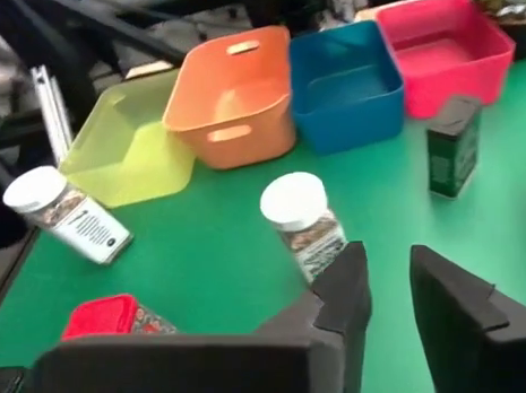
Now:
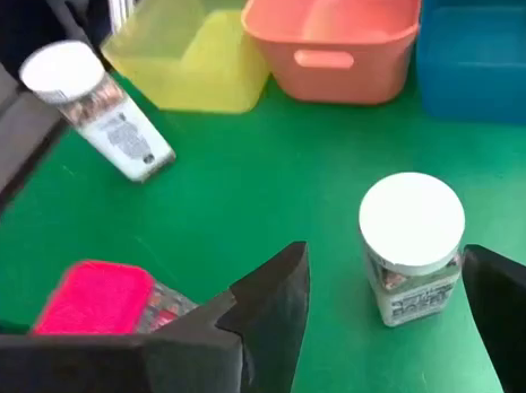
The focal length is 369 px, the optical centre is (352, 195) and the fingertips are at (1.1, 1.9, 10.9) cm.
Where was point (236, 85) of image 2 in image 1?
[170, 171]
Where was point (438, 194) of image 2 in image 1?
[309, 181]
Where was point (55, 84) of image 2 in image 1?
[32, 197]
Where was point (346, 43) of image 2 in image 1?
[242, 117]
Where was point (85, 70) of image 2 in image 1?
[52, 182]
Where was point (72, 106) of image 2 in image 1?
[45, 211]
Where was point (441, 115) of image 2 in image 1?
[327, 149]
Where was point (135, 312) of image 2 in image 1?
[128, 323]
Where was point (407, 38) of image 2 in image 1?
[284, 102]
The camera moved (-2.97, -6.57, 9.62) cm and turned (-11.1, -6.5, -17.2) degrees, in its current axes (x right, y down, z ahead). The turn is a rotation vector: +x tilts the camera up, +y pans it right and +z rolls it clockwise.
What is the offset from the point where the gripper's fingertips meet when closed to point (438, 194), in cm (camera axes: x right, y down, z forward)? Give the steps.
Same point in image 1: (309, 181)
Lens distortion: small
Corrected for the turn = (309, 181) rotated by (11.1, 6.5, 17.2) degrees = (367, 103)
Disparity in y = 103 - 194 = -91 px
Pixels from centre = 103 - 195 = -92 px
Depth = (focal length × move down - pixels from centre × move ahead) / disparity = (369 × (-6.57) - (-92) × 9.62) / (-91) = (-2424.33 - (-885.04)) / (-91) = -1539.29 / (-91) = 16.9 cm
Right of the camera = (x - centre x) × depth / focal length = (438 - 352) × 16.9 / 369 = 3.9 cm
Down from the camera = (y - centre y) × depth / focal length = (194 - 195) × 16.9 / 369 = 0.0 cm
Offset = (right, down, depth) - fingertips = (3.9, 0.0, 16.9) - (1.1, 1.9, 10.9) = (2.8, -1.9, 6.0) cm
If I closed now, would that point be between the fingertips? no
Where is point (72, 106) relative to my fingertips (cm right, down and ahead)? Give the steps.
Same point in image 1: (45, 211)
Lens distortion: small
Corrected for the turn = (45, 211) rotated by (11.1, 6.5, 17.2) degrees = (120, 60)
Disparity in x = 120 - 72 = 48 px
Pixels from centre = 120 - 352 = -232 px
Depth = (focal length × move right - pixels from centre × move ahead) / disparity = (369 × (-2.97) - (-232) × 9.62) / 48 = (-1095.93 - (-2231.84)) / 48 = 1135.91 / 48 = 23.7 cm
Right of the camera ≈ -18.3 cm
Down from the camera ≈ -5.8 cm
Offset = (right, down, depth) - fingertips = (-18.3, -5.8, 23.7) - (1.1, 1.9, 10.9) = (-19.4, -7.7, 12.8) cm
If I closed now, would that point be between the fingertips? no
